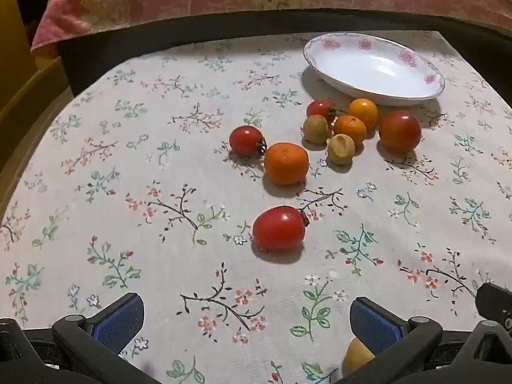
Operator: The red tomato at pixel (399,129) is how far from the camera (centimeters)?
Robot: 26.1 centimeters
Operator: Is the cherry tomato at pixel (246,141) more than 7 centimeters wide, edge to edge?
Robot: No
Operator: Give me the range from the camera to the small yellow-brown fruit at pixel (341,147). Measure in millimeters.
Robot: 262 millimeters
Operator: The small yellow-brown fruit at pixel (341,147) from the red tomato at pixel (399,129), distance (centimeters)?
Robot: 6.1 centimeters
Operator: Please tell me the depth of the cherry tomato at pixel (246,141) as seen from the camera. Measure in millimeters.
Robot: 265 millimeters
